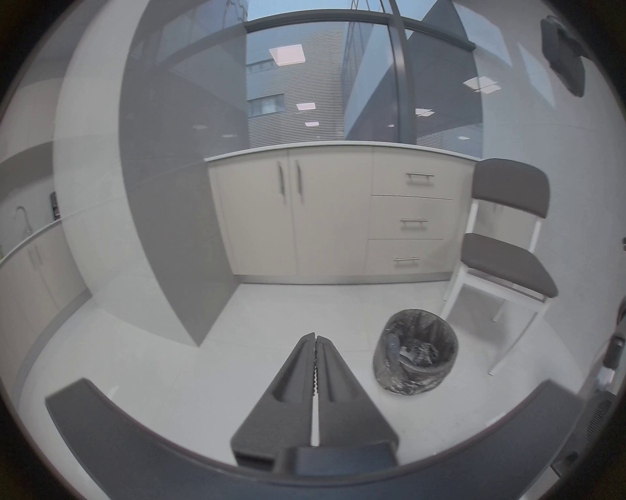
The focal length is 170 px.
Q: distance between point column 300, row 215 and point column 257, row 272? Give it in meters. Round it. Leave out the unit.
0.45
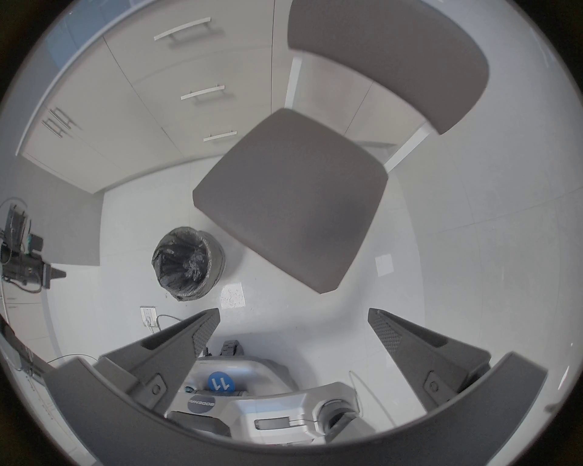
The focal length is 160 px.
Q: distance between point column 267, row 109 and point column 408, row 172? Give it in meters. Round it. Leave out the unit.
0.87
